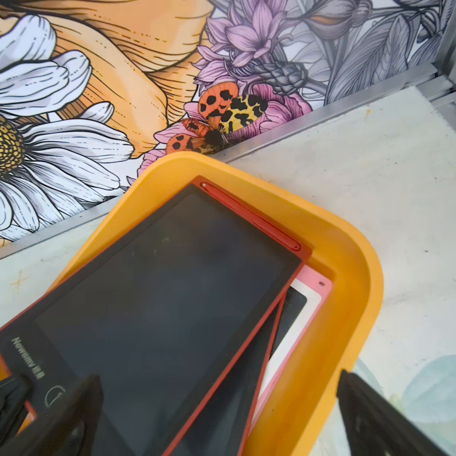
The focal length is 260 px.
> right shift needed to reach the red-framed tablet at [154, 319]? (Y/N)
N.
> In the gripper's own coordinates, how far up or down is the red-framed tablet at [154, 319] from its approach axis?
Down 5.6 cm.
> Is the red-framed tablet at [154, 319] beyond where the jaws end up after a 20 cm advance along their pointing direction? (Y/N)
N.
